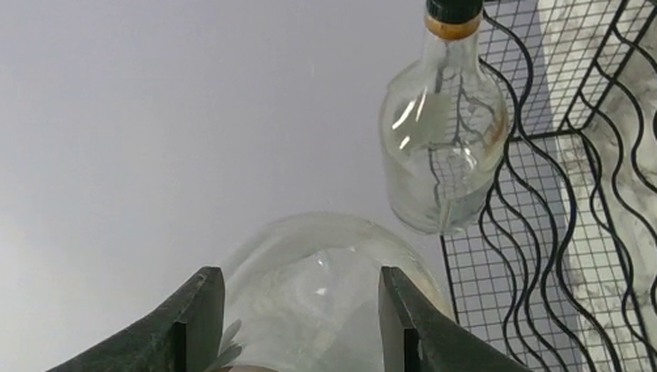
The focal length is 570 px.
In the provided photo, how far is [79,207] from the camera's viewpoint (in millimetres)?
692

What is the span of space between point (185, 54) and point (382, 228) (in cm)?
31.7

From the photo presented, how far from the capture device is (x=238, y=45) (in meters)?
0.688

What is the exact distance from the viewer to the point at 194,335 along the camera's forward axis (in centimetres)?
10.8

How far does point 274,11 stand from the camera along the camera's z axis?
0.687 m

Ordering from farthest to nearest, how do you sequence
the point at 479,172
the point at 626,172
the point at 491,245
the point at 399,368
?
1. the point at 491,245
2. the point at 626,172
3. the point at 479,172
4. the point at 399,368

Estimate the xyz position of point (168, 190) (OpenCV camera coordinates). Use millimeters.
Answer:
(-194, 6, 685)

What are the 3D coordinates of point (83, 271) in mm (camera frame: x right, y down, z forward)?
(-301, 105, 688)

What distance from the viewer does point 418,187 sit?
0.425 metres

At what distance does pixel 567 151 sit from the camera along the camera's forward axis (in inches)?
22.22

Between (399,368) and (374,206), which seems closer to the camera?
(399,368)

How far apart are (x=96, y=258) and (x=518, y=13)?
58.1 centimetres

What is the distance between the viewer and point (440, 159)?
386 millimetres

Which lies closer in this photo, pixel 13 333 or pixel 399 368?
pixel 399 368

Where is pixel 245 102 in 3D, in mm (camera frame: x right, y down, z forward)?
(-99, -99, 683)

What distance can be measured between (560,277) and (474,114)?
308mm

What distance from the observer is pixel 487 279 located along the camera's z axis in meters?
0.653

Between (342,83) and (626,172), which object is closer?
(626,172)

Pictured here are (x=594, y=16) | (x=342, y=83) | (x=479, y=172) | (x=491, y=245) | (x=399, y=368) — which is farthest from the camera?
(x=342, y=83)

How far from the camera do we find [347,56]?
2.224ft

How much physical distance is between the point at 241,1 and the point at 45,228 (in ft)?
1.204

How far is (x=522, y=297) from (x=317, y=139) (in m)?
0.294

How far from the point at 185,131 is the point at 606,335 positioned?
502 mm
